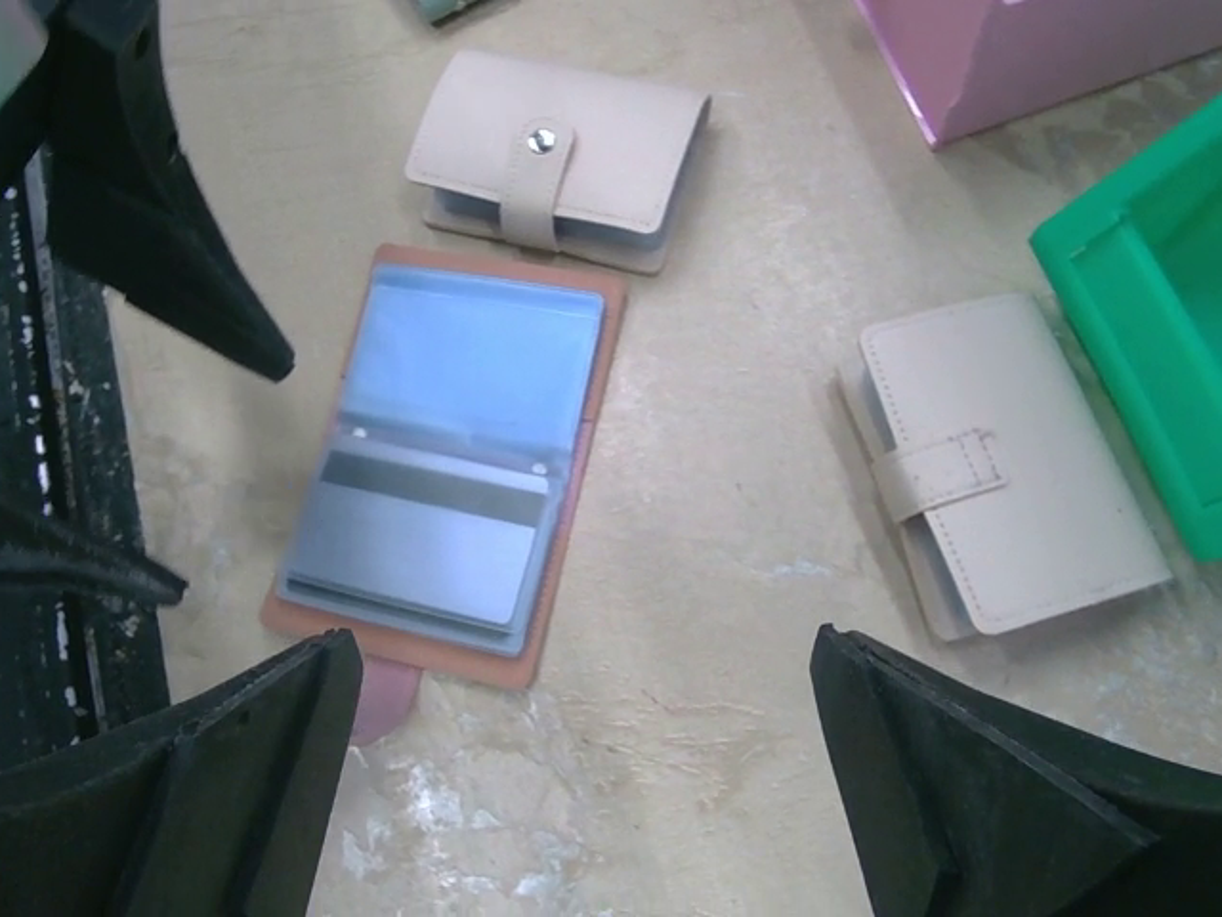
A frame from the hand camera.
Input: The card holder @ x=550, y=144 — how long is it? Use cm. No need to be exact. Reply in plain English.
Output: About 11 centimeters.
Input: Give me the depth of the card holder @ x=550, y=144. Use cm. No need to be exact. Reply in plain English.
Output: Looks like 31 centimeters.
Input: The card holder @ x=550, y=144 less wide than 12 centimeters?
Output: Yes.
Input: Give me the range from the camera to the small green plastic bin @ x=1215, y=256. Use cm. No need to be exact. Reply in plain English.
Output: It's roughly 30 centimeters from the lens.
